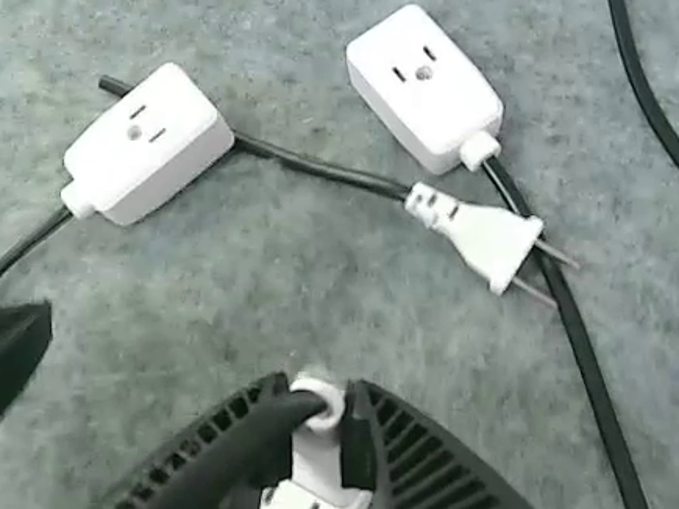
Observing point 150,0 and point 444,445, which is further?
point 150,0

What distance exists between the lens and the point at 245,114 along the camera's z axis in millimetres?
240

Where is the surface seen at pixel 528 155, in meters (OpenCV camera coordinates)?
(0.059, -0.031, 0.222)

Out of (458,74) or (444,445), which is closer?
(444,445)

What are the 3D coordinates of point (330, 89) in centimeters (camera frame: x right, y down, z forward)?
(-0.3, -5.6, 23.9)

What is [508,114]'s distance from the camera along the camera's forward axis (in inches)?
8.99

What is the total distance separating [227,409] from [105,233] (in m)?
0.133

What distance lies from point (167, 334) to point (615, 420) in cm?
13.0

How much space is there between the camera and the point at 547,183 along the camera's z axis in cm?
21.8

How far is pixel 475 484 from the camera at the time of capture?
97 mm

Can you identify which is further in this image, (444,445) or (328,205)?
(328,205)

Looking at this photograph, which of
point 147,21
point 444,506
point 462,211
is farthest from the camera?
point 147,21

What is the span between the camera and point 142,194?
214 mm

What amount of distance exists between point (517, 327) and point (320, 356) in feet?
0.188

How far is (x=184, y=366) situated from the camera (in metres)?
0.211

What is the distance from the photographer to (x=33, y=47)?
0.261m

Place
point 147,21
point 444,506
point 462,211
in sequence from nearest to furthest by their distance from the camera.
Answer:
point 444,506 < point 462,211 < point 147,21

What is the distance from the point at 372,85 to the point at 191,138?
2.26 inches

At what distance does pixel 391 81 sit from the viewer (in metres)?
0.216

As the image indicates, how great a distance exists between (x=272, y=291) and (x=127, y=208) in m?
0.051

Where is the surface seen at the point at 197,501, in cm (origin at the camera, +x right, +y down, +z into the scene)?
(-1.8, 3.1, 9.0)

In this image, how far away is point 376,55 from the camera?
0.218 meters

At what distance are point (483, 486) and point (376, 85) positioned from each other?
0.483 ft
